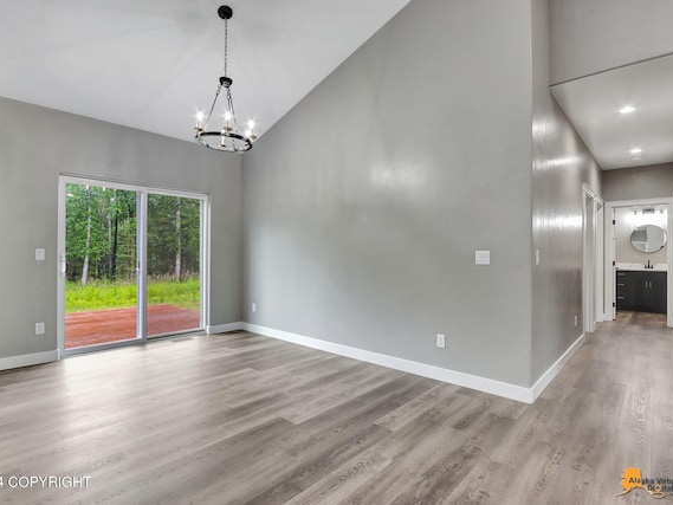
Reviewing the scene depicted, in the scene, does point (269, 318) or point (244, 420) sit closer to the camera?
point (244, 420)

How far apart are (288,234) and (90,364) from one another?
8.83 ft

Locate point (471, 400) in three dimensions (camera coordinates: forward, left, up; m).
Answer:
(3.12, -1.12, -1.22)

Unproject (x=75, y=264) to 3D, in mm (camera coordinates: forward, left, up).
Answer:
(4476, 3089, -139)

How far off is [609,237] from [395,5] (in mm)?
5558

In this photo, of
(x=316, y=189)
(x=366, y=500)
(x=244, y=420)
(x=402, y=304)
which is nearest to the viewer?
(x=366, y=500)

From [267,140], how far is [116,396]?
3.76m

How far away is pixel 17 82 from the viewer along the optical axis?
3726mm

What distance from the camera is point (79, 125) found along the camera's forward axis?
4.36m

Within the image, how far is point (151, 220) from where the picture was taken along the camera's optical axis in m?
5.09

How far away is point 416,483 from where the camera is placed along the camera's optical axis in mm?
2004

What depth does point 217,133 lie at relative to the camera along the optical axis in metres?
3.06

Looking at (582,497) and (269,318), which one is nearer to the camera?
(582,497)

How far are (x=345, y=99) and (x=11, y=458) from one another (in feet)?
14.0

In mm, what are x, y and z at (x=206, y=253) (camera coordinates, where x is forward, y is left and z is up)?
(5627, 1935, -16)

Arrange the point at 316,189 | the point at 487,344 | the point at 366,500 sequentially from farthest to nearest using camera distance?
the point at 316,189, the point at 487,344, the point at 366,500

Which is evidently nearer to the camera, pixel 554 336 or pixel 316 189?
pixel 554 336

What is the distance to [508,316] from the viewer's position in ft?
10.5

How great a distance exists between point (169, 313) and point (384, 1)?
15.3 feet

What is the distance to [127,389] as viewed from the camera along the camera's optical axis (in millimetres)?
3334

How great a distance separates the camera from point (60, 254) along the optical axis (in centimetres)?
431

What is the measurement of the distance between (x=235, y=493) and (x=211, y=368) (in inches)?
86.4

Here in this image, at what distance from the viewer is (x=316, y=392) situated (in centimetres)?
330
